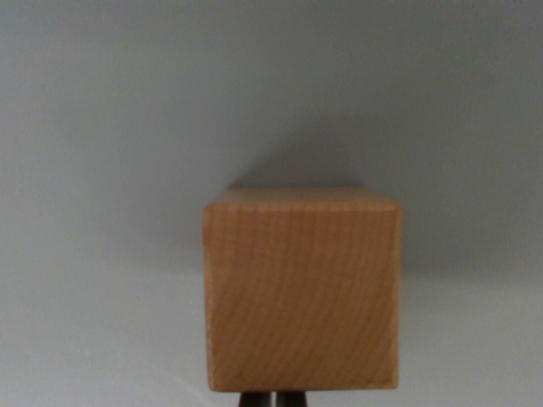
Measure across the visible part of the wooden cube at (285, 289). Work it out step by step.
Actual size: about 4.2 cm
Edges: (205, 290), (398, 288)
Apparent size = sqrt((398 - 205)^2 + (290 - 288)^2) = 193 px
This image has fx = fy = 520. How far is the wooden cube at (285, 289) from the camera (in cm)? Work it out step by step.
Depth = focal length * actual size / apparent size = 520 * 4.2 / 193 = 11.3 cm
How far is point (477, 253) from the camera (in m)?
0.16
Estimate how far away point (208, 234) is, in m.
0.11
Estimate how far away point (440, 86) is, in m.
0.15
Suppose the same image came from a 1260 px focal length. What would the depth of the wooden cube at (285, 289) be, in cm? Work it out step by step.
Depth = focal length * actual size / apparent size = 1260 * 4.2 / 193 = 27.4 cm
